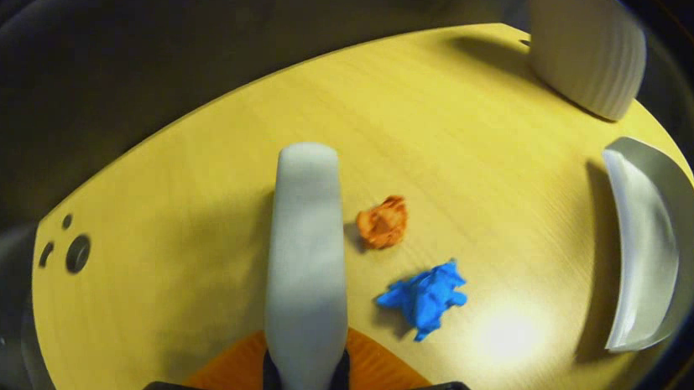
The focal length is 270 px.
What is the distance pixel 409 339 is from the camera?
0.455 ft

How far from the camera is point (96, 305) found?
0.139m

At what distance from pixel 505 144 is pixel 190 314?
30.5cm

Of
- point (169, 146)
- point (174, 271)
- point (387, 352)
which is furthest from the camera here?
point (169, 146)

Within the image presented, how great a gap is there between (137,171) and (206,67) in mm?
161

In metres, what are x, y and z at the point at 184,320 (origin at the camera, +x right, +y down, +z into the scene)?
(-0.109, 0.099, 0.141)

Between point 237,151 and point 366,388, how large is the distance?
0.229m

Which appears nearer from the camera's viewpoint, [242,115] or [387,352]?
[387,352]

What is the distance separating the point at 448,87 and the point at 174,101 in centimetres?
32.3

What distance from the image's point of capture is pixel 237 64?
0.895 ft

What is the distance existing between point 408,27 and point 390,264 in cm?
43.3

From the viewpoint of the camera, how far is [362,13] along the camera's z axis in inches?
12.34

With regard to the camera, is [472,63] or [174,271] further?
[472,63]

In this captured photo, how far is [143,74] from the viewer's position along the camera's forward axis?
206 mm

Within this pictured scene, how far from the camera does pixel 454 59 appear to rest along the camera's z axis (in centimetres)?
31.4

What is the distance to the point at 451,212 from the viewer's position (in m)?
0.186

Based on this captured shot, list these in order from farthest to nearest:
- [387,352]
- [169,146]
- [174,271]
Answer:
[169,146], [174,271], [387,352]

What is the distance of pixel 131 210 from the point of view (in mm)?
197

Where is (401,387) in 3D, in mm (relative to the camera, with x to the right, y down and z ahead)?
(25, 82, 76)

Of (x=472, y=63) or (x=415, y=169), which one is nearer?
(x=415, y=169)

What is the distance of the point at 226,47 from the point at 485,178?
1.020 ft

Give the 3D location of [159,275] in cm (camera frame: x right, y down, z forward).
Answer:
(-14.2, 7.0, 16.0)

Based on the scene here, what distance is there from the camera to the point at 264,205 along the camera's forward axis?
0.193 metres
